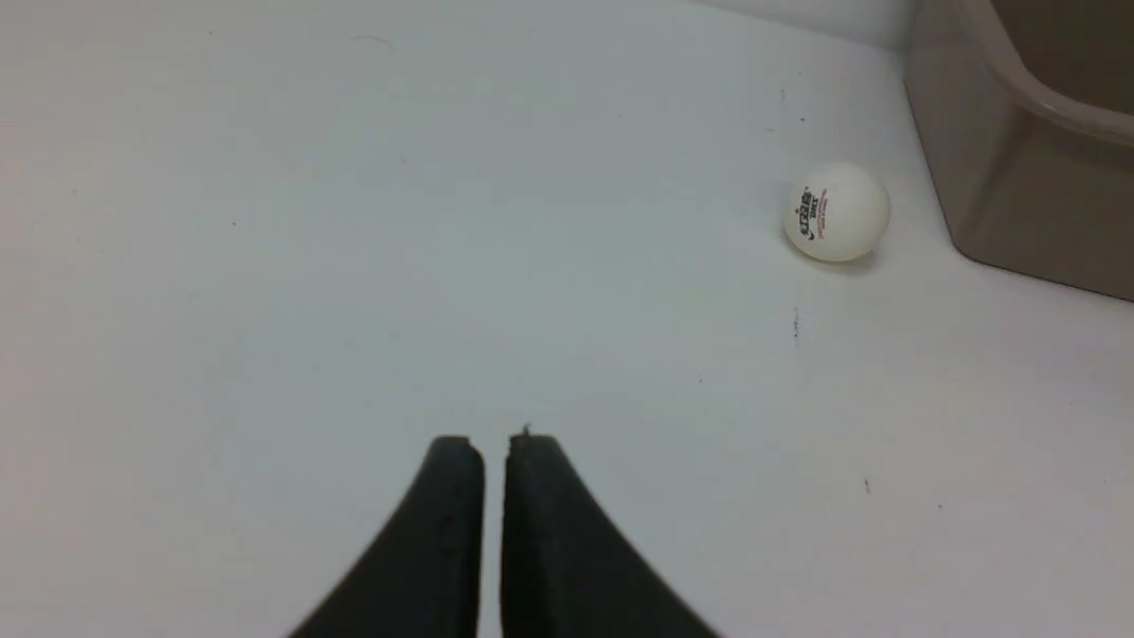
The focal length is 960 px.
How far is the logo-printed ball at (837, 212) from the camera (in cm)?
37.1
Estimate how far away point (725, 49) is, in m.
0.52
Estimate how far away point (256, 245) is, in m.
0.34
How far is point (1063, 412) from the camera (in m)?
0.35
